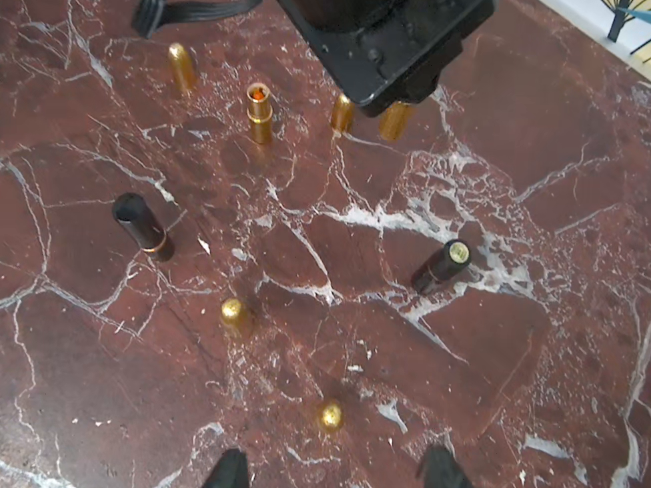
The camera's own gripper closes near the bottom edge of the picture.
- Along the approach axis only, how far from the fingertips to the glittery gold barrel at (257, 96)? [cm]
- 28.0 centimeters.
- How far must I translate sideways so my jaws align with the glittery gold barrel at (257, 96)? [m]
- Left by 0.060 meters.
